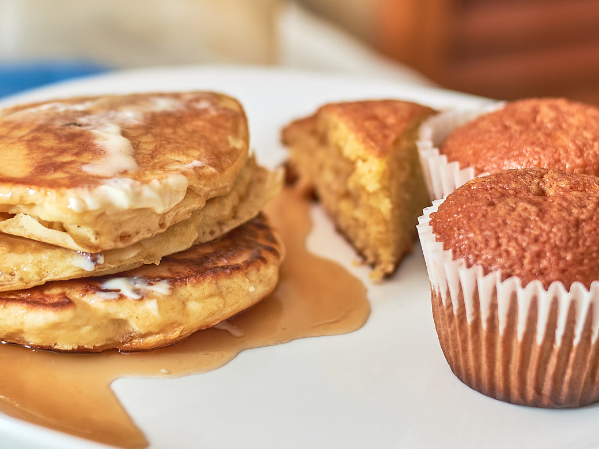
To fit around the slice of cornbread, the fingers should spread 52 mm.
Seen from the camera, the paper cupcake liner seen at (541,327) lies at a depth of 331 mm.
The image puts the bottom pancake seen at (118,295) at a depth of 351 mm.
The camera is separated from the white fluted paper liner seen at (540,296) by 326 mm.
